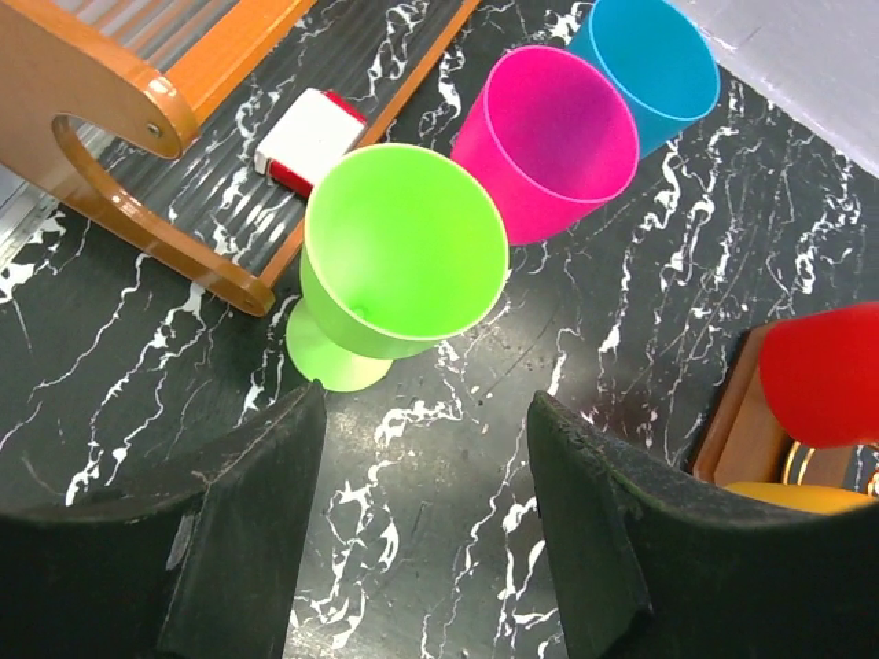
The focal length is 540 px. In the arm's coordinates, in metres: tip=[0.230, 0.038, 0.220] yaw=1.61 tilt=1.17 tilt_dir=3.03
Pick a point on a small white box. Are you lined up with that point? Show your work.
Small white box: pixel (322, 124)
Spot straight below the gripper: (318, 446)
Offset right in the picture ≈ -0.013 m
Offset up in the picture ≈ 0.218 m
Picture right, in the arm's axes = (cos(yaw), sin(yaw)) = (cos(1.61), sin(1.61)) = (-0.039, 0.999)
Picture up, in the arm's axes = (-sin(yaw), cos(yaw)) = (-0.999, -0.039)
Move = offset right · picture right + offset up · picture up = -0.013 · (-0.039, 0.999) + 0.218 · (-0.999, -0.039) = (-0.217, -0.021) m
New position = tip + move = (0.230, 0.038) + (-0.217, -0.021) = (0.013, 0.017) m
Distance to move = √((-0.217)² + (-0.021)²) = 0.218 m
Lined up (within 0.02 m)? 0.218 ≥ 0.02, so no
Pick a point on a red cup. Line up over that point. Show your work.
Red cup: pixel (819, 360)
Spot straight below the gripper: (318, 446)
Offset right in the picture ≈ 0.256 m
Offset up in the picture ≈ 0.044 m
Picture right, in the arm's axes = (cos(yaw), sin(yaw)) = (cos(1.61), sin(1.61)) = (-0.039, 0.999)
Picture up, in the arm's axes = (-sin(yaw), cos(yaw)) = (-0.999, -0.039)
Move = offset right · picture right + offset up · picture up = 0.256 · (-0.039, 0.999) + 0.044 · (-0.999, -0.039) = (-0.054, 0.254) m
New position = tip + move = (0.230, 0.038) + (-0.054, 0.254) = (0.176, 0.292) m
Distance to move = √((-0.054)² + 0.254²) = 0.260 m
Already lined up (within 0.02 m)? 0.260 ≥ 0.02, so no
